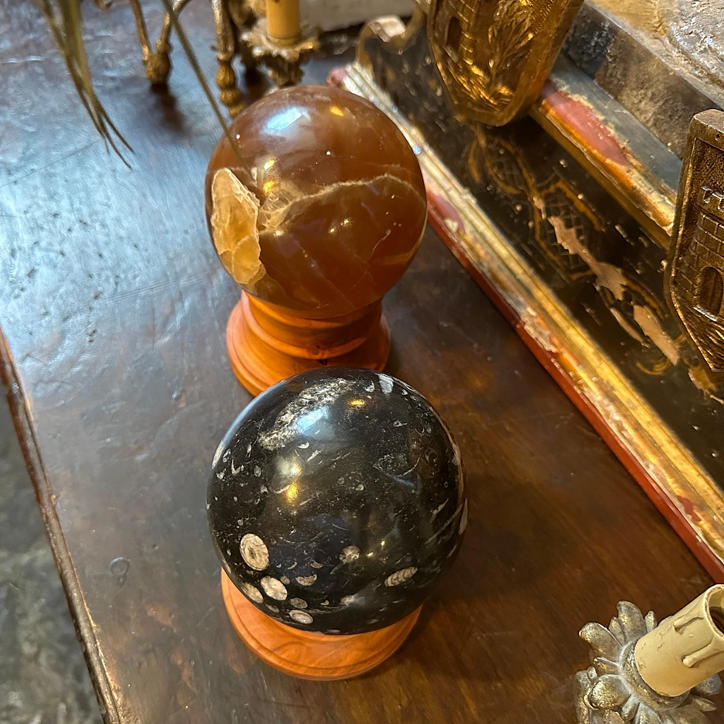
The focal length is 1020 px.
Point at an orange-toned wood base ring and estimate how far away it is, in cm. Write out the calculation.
Position in the image: (310, 643)
Edge pixels: (233, 625), (389, 656)
Span in pixels = √((389 − 233)² + (656 − 625)²) = 159 px
True span ≈ 7.2 cm
Depth = focal length × true span / span in pixels = 1020 × 7.2 / 159 = 46.2 cm
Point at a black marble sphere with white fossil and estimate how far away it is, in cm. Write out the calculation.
Position in the image: (336, 499)
Edge pixels: (306, 630), (369, 371)
Span in pixels = √((369 − 306)² + (630 − 371)²) = 267 px
True span ≈ 10.2 cm
Depth = focal length × true span / span in pixels = 1020 × 10.2 / 267 = 39.0 cm
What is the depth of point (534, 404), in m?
0.55
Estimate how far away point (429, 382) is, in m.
0.55
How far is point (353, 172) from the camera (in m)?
0.44
